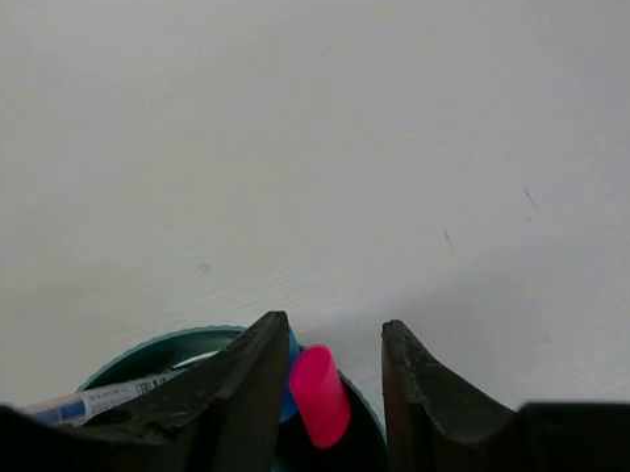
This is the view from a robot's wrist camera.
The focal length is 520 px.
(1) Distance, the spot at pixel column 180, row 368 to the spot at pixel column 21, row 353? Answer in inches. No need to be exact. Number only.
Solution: 5
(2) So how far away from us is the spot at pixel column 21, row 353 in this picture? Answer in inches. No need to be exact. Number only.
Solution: 12
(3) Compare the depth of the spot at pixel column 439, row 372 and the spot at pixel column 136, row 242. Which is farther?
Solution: spot at pixel column 136, row 242
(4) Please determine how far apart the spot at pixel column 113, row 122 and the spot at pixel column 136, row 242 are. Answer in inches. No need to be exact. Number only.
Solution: 3
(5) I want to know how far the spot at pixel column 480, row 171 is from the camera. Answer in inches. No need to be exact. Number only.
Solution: 13
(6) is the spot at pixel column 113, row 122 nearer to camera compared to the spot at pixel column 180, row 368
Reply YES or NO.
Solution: NO.
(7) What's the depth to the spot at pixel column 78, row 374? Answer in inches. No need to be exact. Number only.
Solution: 12
